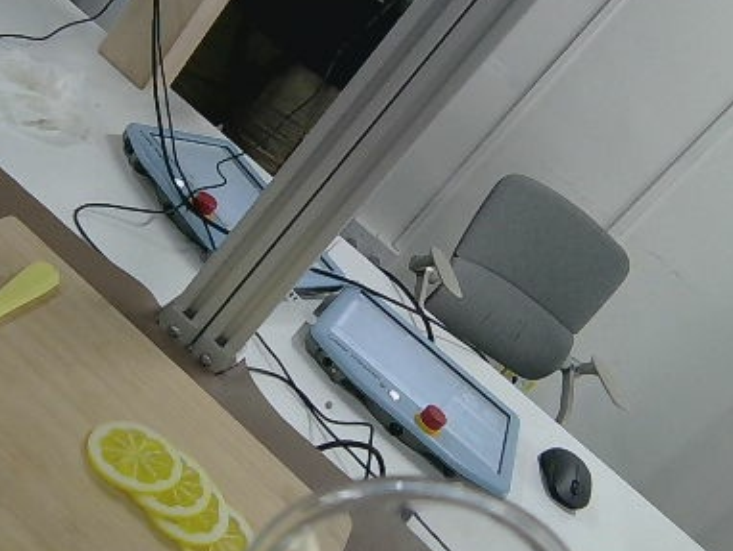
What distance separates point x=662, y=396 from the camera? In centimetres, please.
265 centimetres.
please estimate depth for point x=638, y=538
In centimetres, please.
127 centimetres.
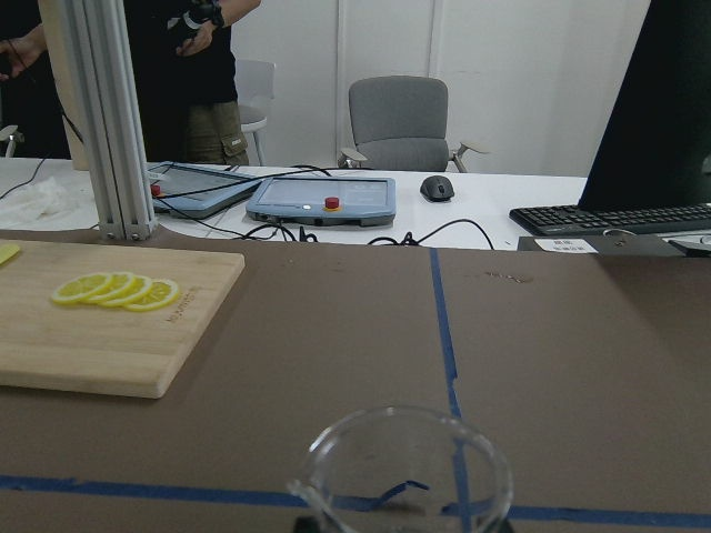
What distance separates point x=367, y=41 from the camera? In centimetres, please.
234 centimetres.
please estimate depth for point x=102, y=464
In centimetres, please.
35 centimetres.
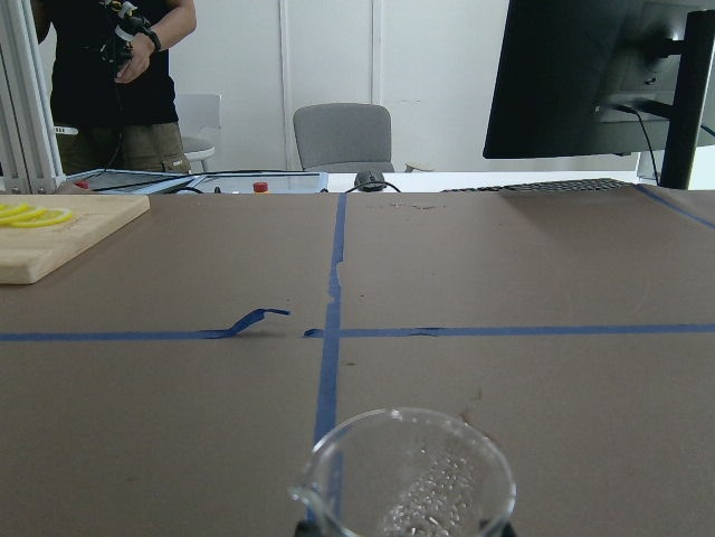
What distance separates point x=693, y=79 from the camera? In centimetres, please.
72 centimetres.
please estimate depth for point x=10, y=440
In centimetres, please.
24 centimetres.
